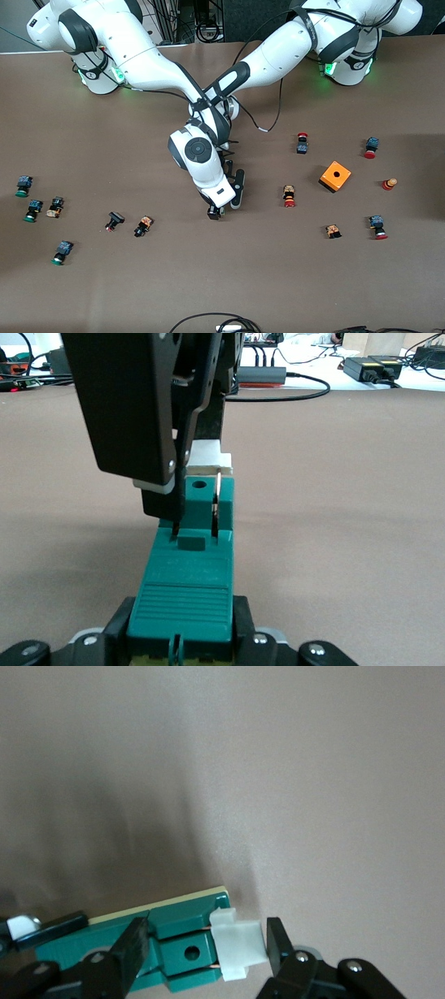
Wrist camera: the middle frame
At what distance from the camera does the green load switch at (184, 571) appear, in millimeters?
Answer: I'd estimate 150 mm.
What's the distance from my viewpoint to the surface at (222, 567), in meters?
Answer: 0.153 m, roughly.
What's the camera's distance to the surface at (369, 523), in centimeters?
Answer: That's 23.8 cm.
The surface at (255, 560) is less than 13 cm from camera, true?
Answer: No
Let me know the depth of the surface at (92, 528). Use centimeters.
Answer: Somewhere near 23.1 cm.
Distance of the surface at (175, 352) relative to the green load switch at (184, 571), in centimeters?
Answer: ~9.5 cm
